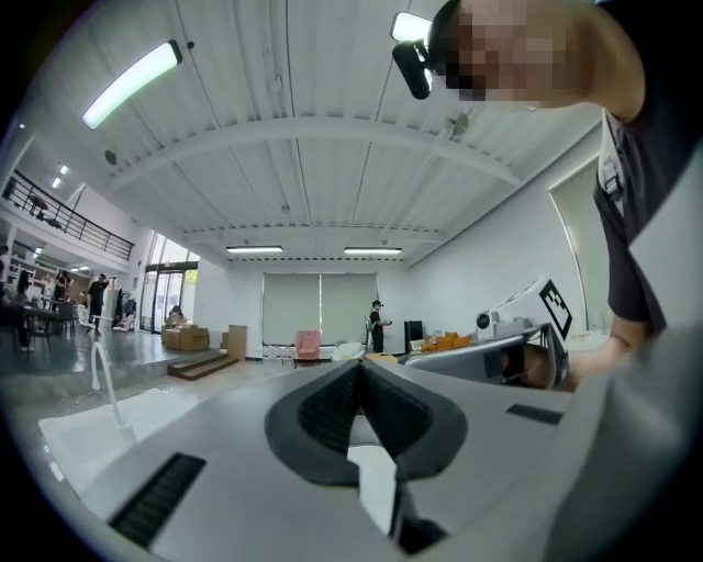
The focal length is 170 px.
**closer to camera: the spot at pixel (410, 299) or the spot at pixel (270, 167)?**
The spot at pixel (270, 167) sits closer.

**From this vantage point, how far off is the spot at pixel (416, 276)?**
The spot at pixel (416, 276) sits about 4.67 m away.

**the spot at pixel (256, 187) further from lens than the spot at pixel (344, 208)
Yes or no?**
no

